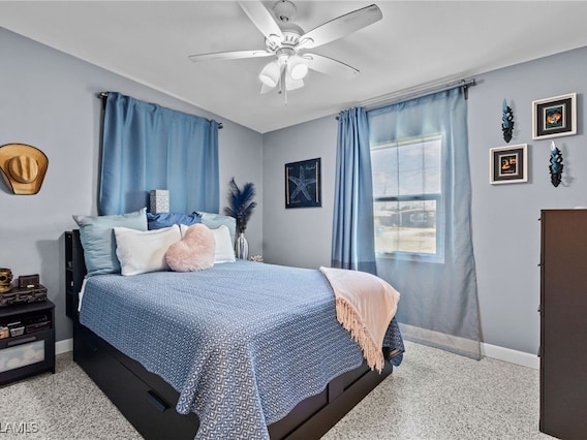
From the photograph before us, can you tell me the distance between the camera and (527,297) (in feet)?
7.78

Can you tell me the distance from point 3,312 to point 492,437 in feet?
9.92

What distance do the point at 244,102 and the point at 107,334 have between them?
255 cm

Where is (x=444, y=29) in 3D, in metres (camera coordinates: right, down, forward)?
(1.01, -1.28, 2.06)

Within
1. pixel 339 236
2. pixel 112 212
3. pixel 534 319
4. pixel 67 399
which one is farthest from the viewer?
pixel 339 236

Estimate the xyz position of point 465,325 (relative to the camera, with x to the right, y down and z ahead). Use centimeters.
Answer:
(146, 90, 261)

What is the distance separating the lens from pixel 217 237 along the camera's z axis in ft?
9.89

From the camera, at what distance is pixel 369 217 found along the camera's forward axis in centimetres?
320

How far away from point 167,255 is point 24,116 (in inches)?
59.4

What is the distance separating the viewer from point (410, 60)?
2442mm

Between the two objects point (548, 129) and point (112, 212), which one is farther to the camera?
point (112, 212)

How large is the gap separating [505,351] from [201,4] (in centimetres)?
332

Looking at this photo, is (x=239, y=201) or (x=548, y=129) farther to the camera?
(x=239, y=201)

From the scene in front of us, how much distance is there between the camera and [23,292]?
2.23 meters

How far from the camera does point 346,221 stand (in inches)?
130

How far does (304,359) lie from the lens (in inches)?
56.9

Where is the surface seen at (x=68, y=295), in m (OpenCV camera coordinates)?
(-1.85, 0.63, 2.58)

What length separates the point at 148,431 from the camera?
1556 mm

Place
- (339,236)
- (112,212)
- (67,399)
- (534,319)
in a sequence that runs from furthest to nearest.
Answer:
1. (339,236)
2. (112,212)
3. (534,319)
4. (67,399)

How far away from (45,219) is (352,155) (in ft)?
9.20

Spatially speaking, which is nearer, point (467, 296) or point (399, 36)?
point (399, 36)

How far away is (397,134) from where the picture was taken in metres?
3.04

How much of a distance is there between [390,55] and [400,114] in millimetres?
739
